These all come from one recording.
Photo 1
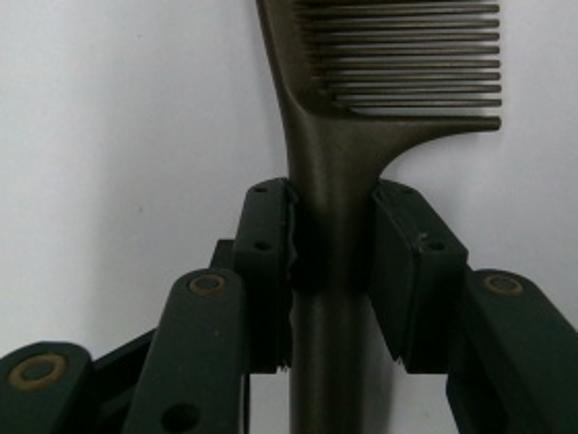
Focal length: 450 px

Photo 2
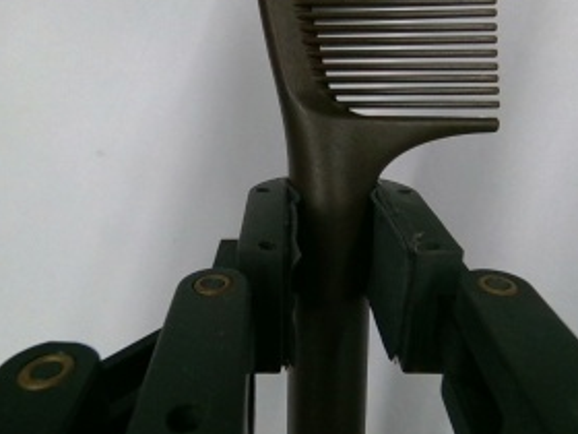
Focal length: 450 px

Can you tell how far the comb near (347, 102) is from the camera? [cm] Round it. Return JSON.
{"answer_cm": 9}
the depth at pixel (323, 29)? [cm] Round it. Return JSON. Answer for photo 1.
{"answer_cm": 9}
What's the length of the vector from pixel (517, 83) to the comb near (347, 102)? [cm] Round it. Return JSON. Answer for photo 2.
{"answer_cm": 11}
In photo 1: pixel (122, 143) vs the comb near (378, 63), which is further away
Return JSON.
{"answer": "pixel (122, 143)"}
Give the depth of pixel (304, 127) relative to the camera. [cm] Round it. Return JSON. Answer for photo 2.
{"answer_cm": 9}
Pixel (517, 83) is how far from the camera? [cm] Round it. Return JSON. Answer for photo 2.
{"answer_cm": 16}
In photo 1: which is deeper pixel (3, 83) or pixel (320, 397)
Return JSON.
{"answer": "pixel (3, 83)"}
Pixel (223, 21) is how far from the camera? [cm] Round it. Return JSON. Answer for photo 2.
{"answer_cm": 18}
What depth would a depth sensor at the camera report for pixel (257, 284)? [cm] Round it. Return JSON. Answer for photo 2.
{"answer_cm": 8}
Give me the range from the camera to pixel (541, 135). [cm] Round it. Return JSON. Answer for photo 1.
{"answer_cm": 10}
